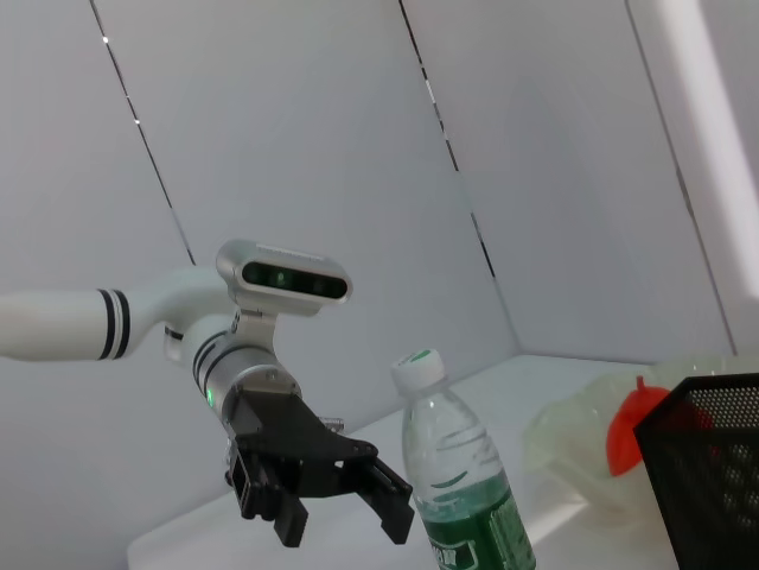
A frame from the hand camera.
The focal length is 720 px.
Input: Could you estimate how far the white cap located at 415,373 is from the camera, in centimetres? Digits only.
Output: 44
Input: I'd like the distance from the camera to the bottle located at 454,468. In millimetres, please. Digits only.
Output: 434
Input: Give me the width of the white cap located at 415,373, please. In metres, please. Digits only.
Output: 0.02
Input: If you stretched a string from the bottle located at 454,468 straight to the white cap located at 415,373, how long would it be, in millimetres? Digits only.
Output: 61
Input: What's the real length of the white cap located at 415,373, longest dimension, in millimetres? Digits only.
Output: 33
